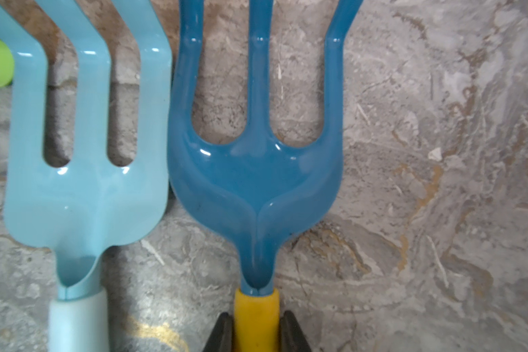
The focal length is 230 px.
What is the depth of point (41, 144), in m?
0.096
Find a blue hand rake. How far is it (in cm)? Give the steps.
Position in the image: (79, 209)
Edge pixels: (4, 204), (166, 166)
Size in pixels = sqrt((166 - 4)**2 + (204 - 166)**2) = 166 px
Physical size ~ 6.7 cm
Distance from the camera = focal length * physical size / size in pixels = 230 * 6.7 / 166 = 9.3 cm
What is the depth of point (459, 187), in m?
0.104
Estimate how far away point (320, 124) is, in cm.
10.3
